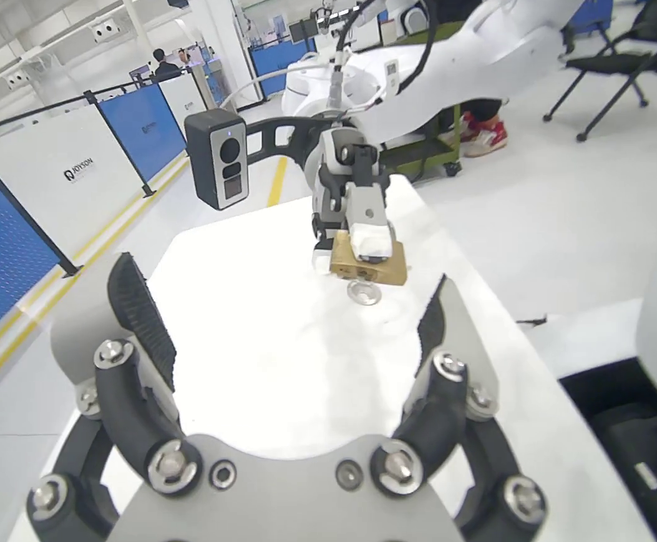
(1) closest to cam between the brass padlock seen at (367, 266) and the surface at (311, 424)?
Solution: The brass padlock seen at (367, 266).
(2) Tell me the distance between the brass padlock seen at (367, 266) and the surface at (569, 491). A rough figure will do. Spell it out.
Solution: Twenty-four centimetres.
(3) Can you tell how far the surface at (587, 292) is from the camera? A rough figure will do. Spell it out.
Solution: One hundred twelve centimetres.
